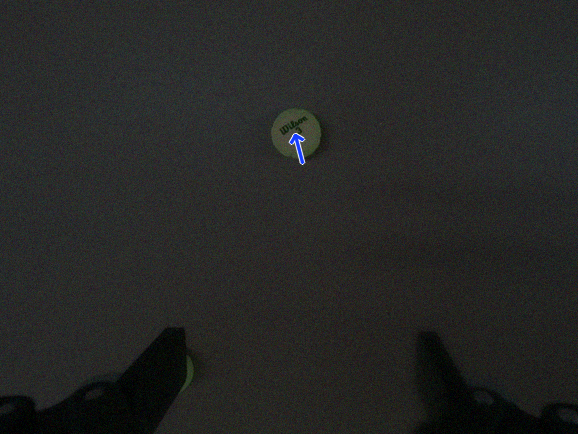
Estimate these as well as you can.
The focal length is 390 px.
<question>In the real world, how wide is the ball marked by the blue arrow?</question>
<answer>About 7.0 centimetres</answer>
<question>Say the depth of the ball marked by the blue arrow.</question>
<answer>About 51.7 centimetres</answer>
